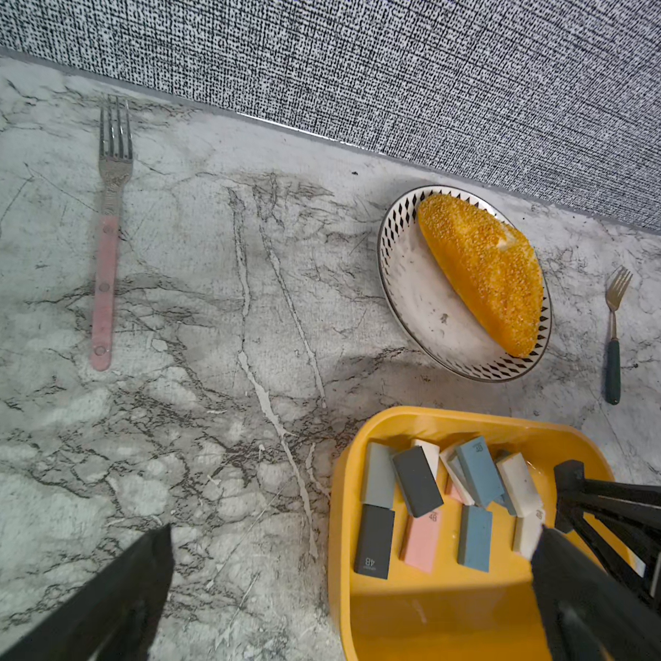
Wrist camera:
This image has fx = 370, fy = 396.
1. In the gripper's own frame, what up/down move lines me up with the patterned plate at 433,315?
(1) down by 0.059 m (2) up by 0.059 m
(1)
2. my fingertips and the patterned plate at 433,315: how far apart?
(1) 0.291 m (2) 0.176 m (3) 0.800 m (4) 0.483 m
(1)
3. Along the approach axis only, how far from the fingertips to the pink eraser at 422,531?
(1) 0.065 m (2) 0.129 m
(2)
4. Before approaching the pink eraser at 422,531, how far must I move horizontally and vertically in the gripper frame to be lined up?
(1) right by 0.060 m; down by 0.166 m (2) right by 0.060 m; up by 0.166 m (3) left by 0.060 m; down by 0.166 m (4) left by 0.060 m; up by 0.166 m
(1)
